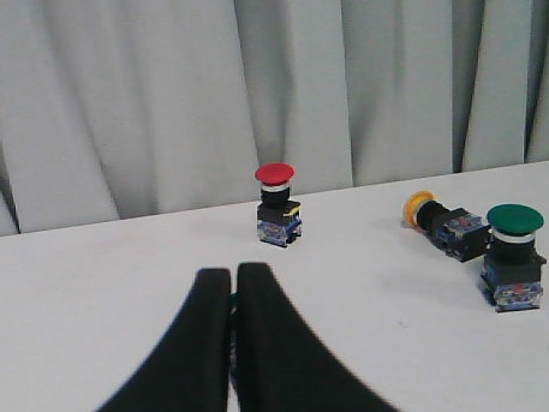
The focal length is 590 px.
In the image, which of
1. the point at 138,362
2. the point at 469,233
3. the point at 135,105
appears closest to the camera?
the point at 138,362

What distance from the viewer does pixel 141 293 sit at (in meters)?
0.535

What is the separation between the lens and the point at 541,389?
15.53 inches

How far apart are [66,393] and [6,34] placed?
0.342 m

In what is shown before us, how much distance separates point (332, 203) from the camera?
662mm

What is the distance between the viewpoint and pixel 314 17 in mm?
582

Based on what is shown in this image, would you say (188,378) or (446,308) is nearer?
(188,378)

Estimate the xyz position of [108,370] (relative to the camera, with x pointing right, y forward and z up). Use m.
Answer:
(-0.123, 0.445, -0.121)

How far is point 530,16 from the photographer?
2.029 ft

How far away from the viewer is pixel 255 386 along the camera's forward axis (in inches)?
3.15

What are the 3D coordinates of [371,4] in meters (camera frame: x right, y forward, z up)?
(0.101, 0.605, 0.210)

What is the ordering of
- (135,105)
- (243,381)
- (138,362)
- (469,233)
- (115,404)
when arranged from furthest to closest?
(135,105)
(469,233)
(138,362)
(243,381)
(115,404)

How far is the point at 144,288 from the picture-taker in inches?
21.26

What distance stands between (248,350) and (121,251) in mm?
539

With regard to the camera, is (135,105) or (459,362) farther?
(135,105)

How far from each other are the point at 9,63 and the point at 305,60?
29.8 centimetres

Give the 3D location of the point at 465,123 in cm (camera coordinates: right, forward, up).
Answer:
(22.0, 68.8, 9.6)

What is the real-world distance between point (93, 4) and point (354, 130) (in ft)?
1.046

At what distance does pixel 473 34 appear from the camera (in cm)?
63.2

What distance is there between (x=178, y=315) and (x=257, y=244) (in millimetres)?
498

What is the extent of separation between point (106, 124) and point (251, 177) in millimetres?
174

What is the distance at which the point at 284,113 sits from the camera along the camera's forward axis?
64.4 centimetres

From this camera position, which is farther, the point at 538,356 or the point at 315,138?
the point at 315,138
